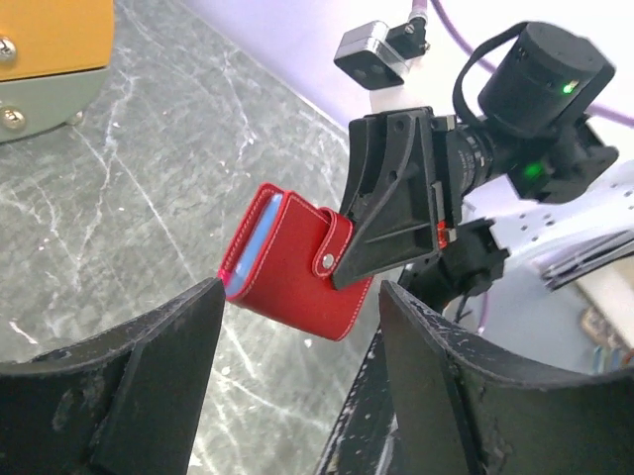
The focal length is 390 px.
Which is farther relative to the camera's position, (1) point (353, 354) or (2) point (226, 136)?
(2) point (226, 136)

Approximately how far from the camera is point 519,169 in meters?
0.333

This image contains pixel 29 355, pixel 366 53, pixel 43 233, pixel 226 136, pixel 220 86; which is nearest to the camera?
pixel 366 53

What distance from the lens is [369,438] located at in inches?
17.23

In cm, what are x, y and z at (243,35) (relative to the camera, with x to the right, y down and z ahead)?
(-15.1, -42.6, 79.9)

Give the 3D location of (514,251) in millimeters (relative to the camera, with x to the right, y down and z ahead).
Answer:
(244, 14, 475)

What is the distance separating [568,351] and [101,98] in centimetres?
87.2

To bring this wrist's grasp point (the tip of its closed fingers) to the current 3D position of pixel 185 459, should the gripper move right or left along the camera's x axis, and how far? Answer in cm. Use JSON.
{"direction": "left", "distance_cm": 3.9}

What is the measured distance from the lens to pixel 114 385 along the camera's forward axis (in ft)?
0.231

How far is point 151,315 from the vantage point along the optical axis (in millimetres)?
100

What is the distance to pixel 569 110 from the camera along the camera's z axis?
0.922 ft

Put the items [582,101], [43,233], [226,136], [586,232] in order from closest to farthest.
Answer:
[582,101]
[43,233]
[586,232]
[226,136]

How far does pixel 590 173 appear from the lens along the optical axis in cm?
31.9

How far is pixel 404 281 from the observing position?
1.984 feet

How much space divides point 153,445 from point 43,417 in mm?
40

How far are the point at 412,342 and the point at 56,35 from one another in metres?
0.452

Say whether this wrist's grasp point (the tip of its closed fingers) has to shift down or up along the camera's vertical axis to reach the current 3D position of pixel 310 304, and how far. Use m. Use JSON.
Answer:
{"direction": "down", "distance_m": 0.022}

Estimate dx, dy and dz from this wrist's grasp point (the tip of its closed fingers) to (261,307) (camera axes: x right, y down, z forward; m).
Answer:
(-0.033, 0.020, 0.074)

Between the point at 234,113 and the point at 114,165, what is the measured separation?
0.229m

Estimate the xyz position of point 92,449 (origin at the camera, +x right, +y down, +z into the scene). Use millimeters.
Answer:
(-40, 37, 68)

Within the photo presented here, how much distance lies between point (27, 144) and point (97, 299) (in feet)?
0.699

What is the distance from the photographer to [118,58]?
1.940 ft

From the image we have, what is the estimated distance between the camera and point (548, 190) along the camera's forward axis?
324mm

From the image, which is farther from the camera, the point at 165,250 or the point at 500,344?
the point at 500,344

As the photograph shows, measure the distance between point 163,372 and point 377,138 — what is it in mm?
229

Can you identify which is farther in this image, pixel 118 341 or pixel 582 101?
pixel 582 101

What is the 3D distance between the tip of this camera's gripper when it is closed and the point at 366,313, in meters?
0.402
